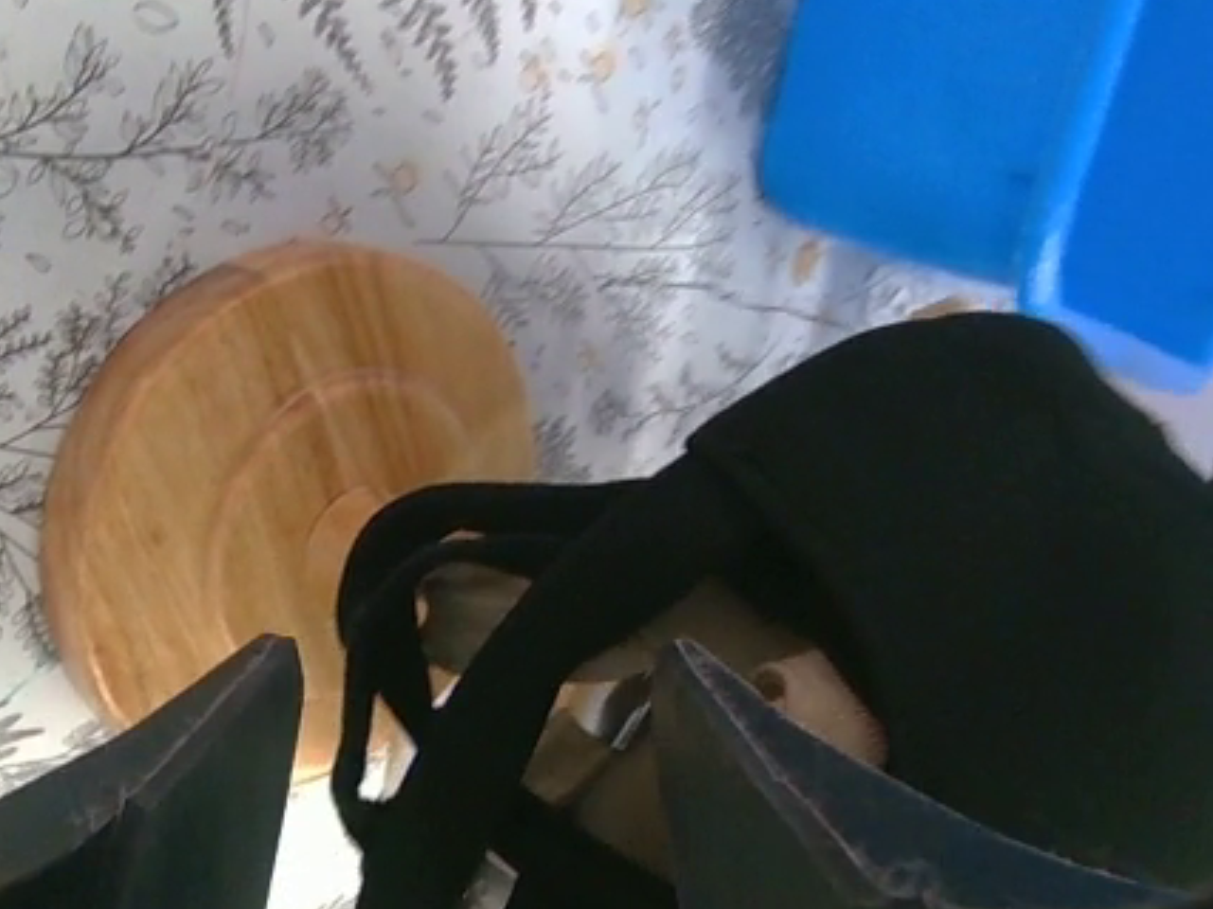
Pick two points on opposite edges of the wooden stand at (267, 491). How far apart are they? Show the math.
Physical span ≈ 14.1 cm
Endpoints: (109, 720), (423, 267)
Span in pixels = √((423 − 109)² + (720 − 267)²) = 551 px
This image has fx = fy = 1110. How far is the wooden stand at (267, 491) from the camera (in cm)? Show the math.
Depth = focal length × physical span ÷ span in pixels = 1110 × 14.1 ÷ 551 = 28.4 cm
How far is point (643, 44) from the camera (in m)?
0.362
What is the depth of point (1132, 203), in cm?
57.7
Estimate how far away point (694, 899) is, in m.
0.122
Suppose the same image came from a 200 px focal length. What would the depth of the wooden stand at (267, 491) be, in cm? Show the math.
Depth = focal length × physical span ÷ span in pixels = 200 × 14.1 ÷ 551 = 5.1 cm
